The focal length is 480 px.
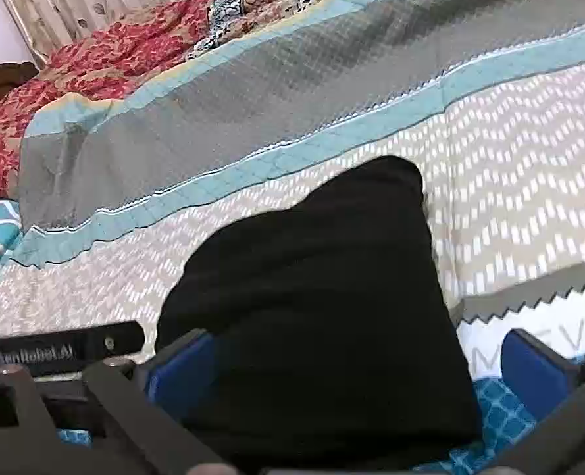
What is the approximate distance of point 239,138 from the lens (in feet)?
2.41

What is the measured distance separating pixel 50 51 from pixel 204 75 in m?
1.06

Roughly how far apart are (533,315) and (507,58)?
360 millimetres

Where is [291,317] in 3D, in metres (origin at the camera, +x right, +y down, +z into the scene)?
(-0.001, 0.043, 0.268)

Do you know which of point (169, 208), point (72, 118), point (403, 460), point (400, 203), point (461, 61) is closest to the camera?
point (403, 460)

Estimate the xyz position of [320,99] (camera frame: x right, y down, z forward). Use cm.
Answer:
(3.7, -19.7, 68.6)

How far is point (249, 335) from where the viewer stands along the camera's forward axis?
0.910ft

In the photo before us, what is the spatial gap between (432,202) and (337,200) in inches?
3.80

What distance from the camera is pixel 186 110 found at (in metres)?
0.82

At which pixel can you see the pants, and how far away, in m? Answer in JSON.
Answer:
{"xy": [320, 296], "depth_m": 0.266}

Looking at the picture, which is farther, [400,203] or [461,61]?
[461,61]

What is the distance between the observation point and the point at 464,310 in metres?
0.28

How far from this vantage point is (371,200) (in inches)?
12.21

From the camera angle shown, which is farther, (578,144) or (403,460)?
(578,144)

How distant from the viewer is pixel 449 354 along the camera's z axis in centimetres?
22.7

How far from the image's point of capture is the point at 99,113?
3.195 feet

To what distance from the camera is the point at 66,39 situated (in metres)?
1.50

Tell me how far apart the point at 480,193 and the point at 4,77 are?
154.6cm
